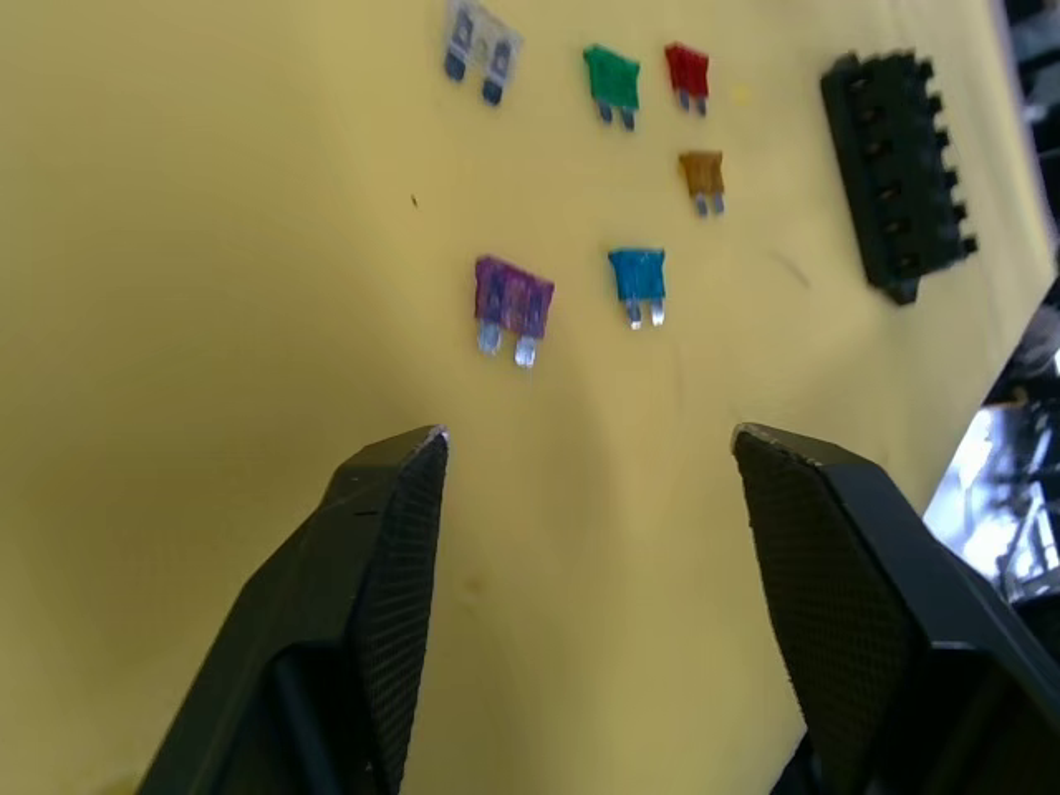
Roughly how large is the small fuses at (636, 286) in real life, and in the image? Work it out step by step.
Physical size ≈ 2.1 cm
Edges: (636, 249), (636, 328)
Apparent size = 328 - 249 = 79 px
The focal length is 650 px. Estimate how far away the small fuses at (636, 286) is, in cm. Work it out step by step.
Distance = focal length · physical size / apparent size = 650 · 2.1 / 79 = 17.3 cm
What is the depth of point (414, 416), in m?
0.116
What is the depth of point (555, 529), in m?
0.131
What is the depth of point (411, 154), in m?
0.127
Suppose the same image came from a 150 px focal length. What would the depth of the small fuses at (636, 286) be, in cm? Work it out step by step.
Distance = focal length · physical size / apparent size = 150 · 2.1 / 79 = 4.0 cm
